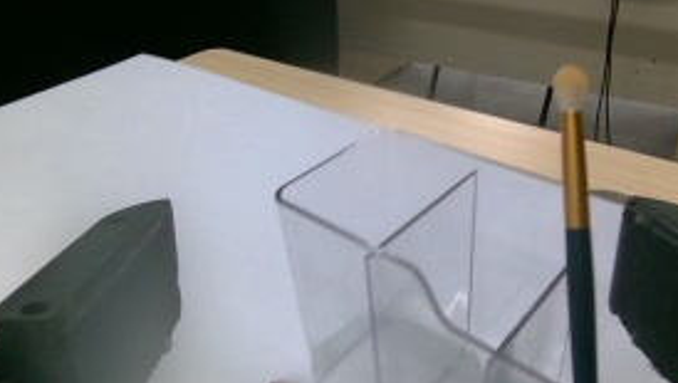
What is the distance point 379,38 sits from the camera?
1807 millimetres

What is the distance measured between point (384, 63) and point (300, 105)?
1742 millimetres

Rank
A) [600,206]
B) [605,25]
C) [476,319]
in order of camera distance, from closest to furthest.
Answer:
1. [600,206]
2. [476,319]
3. [605,25]

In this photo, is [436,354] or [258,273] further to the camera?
[258,273]

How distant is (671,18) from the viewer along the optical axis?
1222 mm

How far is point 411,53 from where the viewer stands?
5.734ft

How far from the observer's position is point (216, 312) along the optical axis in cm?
27.8

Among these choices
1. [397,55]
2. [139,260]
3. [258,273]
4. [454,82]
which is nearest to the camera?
[139,260]

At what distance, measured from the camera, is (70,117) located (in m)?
0.515

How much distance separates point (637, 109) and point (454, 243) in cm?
148.6

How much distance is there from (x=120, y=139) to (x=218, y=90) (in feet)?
0.367

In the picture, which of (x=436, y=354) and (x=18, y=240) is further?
(x=18, y=240)

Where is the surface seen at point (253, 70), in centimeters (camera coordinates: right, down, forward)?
(-10.0, -14.3, 63.4)

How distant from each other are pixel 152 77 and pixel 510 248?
1.587ft

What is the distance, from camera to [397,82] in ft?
7.046

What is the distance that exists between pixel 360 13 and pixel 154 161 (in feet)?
4.967

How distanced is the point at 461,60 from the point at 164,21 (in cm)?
89.3

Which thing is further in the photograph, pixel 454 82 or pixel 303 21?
pixel 454 82

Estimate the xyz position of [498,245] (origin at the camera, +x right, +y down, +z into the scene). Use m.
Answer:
(0.061, 0.021, 0.205)

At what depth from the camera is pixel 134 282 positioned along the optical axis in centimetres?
7.9

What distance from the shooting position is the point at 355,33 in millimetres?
1868

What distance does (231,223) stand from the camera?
1.123 feet

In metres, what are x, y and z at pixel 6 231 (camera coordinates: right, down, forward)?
(-0.224, 0.027, 0.363)
